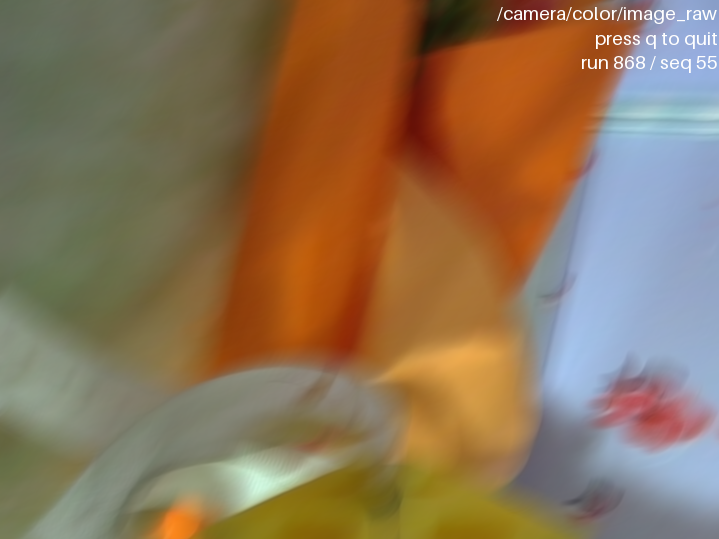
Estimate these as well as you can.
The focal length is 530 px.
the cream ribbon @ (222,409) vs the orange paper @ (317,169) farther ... the orange paper
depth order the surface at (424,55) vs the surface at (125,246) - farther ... the surface at (424,55)
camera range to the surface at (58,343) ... 13 centimeters
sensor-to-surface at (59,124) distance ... 14 centimeters
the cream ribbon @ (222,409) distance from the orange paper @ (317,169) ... 10 centimeters
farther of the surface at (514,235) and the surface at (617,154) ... the surface at (617,154)
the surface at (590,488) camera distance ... 62 centimeters
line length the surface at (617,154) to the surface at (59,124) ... 69 centimeters
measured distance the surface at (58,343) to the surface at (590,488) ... 66 centimeters
